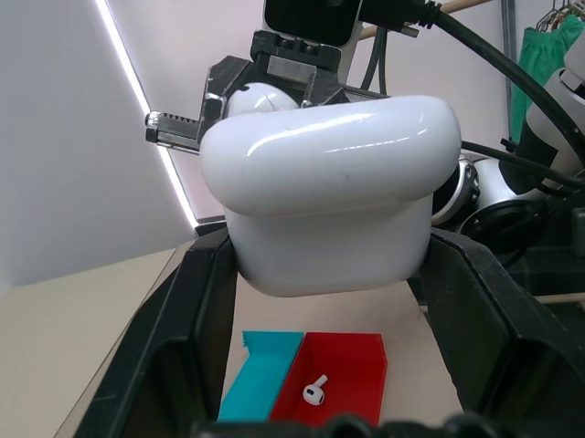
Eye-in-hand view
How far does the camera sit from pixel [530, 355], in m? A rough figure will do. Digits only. 0.06
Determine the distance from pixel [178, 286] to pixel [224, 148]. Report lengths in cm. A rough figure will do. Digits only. 3
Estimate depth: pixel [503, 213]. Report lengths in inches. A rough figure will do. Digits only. 11
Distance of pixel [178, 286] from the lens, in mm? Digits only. 70
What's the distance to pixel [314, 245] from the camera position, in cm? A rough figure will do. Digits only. 9
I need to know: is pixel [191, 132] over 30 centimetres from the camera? No.
